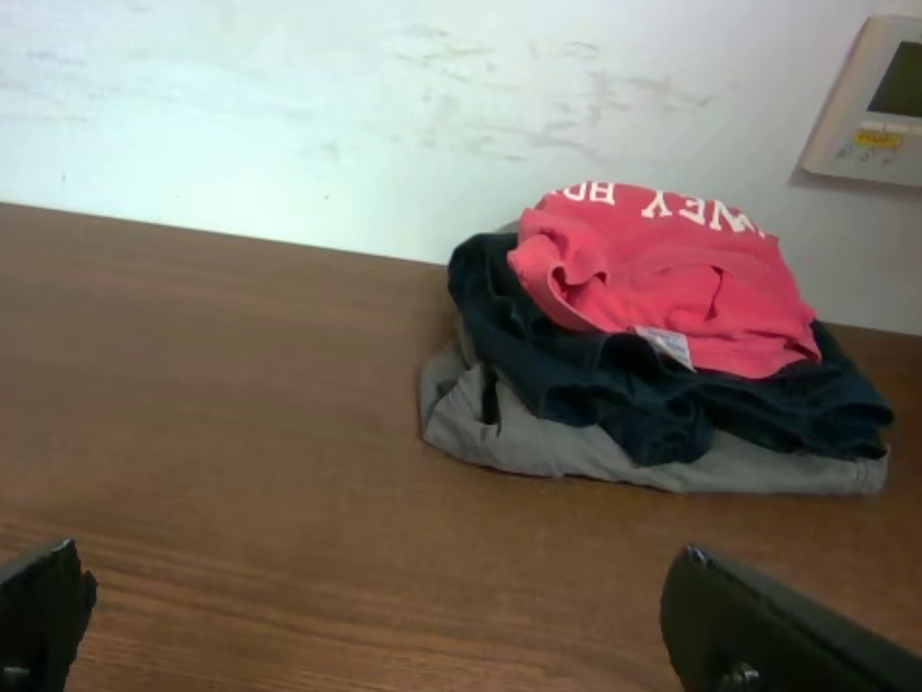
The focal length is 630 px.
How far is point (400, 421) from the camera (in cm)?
40.1
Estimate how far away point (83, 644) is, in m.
0.253
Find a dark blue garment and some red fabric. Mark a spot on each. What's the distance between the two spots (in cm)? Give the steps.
Dark blue garment: pixel (596, 377), depth ≈ 34.6 cm
Red fabric: pixel (630, 258), depth ≈ 41.2 cm
Gap across the image ≈ 8.9 cm
Depth gap = 41.2 - 34.6 = 6.6 cm
Total distance = √(gap across the image² + depth gap²) = √(8.9² + 6.6²) = 11.1 cm
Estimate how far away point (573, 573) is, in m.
0.312
